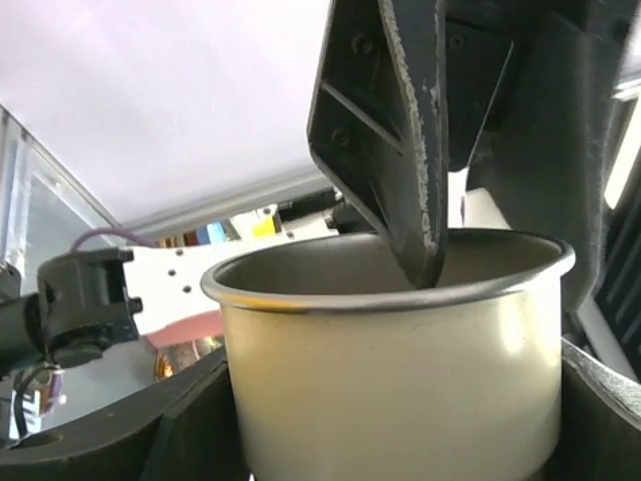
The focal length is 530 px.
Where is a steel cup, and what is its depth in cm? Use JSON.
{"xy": [387, 394], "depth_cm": 8.2}
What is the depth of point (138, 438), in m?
0.08
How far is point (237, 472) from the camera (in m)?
0.12
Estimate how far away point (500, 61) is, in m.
0.16
